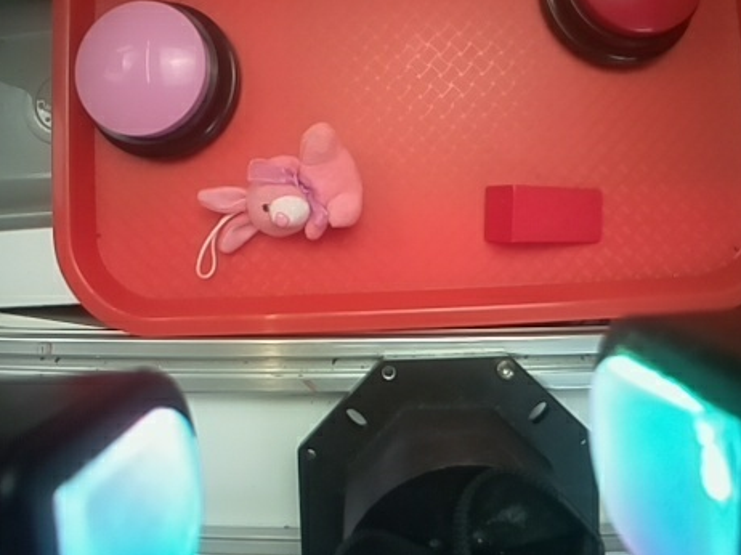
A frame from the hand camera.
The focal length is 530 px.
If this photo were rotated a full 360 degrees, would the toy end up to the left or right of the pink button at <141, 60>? right
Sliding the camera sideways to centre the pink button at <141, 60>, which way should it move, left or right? left
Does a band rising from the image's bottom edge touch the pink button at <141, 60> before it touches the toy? no
